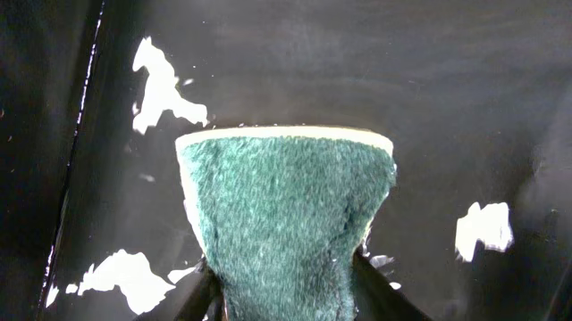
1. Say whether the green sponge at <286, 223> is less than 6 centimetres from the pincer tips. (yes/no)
Yes.
